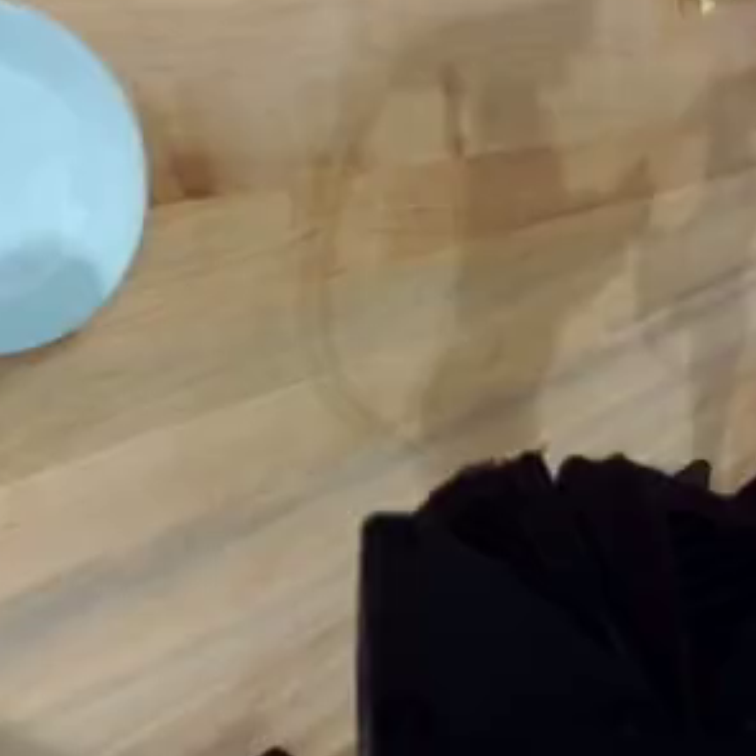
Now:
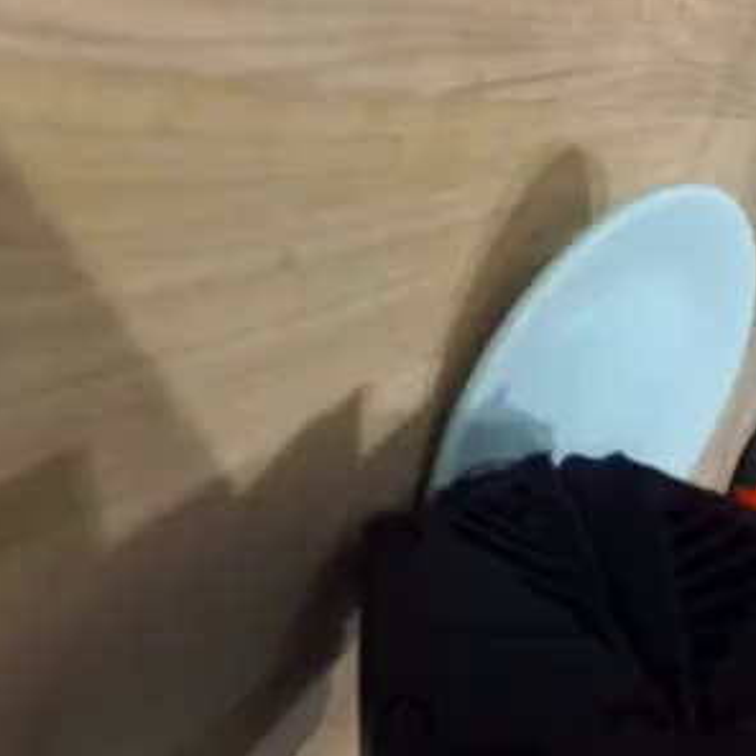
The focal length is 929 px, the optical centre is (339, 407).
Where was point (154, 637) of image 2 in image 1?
out of view
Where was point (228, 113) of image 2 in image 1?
out of view
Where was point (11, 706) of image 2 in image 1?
out of view
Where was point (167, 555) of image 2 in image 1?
out of view
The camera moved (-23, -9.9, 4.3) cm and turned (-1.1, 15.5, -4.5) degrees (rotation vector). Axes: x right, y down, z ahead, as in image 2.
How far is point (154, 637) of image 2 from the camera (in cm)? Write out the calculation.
In image 1: out of view, so can't triangulate
Estimated depth ~ 11.8 cm
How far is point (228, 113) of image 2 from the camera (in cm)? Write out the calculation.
In image 1: out of view, so can't triangulate
Estimated depth ~ 9.8 cm
